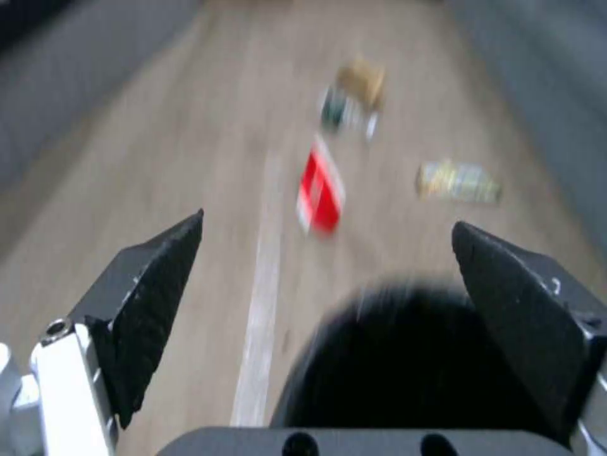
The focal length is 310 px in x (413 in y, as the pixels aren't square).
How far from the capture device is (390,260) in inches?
24.82

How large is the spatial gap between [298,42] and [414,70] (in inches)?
17.33

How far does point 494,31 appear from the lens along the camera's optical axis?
43.74 inches

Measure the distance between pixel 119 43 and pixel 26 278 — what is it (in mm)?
580

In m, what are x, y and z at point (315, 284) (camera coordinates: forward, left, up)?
(0.588, -0.023, -0.083)

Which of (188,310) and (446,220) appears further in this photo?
(446,220)

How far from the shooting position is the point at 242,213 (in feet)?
2.204

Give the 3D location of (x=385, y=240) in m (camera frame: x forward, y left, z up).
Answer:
(0.657, -0.173, -0.024)

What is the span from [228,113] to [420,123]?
1.858 ft

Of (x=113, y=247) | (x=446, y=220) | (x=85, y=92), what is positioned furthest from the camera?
(x=85, y=92)

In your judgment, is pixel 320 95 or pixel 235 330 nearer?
pixel 235 330

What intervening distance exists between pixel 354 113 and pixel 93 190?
27.16 inches

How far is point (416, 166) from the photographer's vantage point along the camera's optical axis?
0.806 m

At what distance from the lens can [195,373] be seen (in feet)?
1.580

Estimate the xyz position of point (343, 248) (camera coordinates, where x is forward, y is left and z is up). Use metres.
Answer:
(0.639, -0.081, -0.035)

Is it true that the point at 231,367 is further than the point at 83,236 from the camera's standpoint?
No

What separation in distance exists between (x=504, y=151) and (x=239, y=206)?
0.755 meters

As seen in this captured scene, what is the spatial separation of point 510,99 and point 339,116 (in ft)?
1.995

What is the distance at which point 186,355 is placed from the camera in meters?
0.495

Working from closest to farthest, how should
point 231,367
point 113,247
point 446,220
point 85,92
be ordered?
point 231,367
point 113,247
point 446,220
point 85,92

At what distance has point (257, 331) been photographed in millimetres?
527

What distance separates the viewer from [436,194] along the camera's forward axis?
29.59 inches

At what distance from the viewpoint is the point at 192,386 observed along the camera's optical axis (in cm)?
47.1
